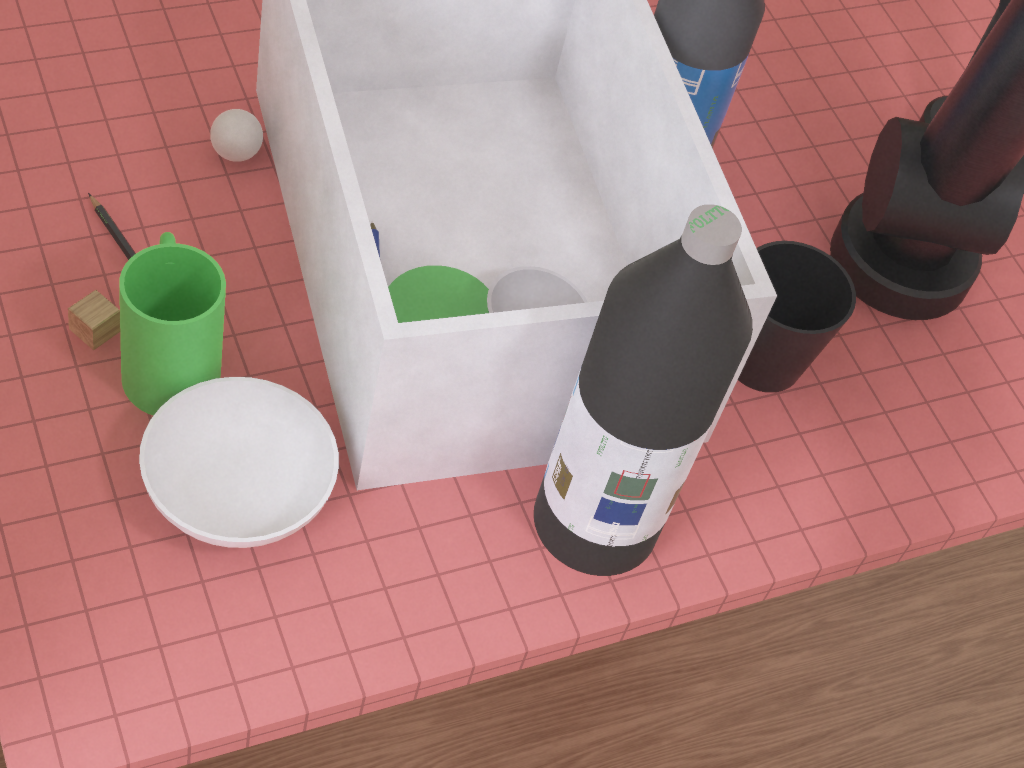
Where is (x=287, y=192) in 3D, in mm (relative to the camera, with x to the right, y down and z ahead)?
(-168, -144, 1278)

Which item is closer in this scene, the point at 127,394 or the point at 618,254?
the point at 127,394

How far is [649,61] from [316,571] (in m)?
0.435

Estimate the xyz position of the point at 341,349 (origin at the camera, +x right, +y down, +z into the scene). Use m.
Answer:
(-0.115, -0.023, 1.151)

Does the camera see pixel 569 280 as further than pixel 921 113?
No

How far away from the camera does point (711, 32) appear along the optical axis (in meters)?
1.212

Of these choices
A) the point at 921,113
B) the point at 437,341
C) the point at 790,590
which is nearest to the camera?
the point at 437,341

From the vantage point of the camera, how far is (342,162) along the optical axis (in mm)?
1100

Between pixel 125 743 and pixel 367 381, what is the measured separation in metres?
0.266

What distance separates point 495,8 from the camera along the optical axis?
4.395 feet

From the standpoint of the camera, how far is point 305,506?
1.127 m

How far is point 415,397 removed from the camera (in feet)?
3.552

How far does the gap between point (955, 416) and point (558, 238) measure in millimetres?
330

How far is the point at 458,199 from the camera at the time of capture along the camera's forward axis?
1.324 m

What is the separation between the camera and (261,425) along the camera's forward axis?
1161 millimetres

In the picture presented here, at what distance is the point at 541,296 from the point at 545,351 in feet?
0.621

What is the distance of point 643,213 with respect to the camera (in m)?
1.270
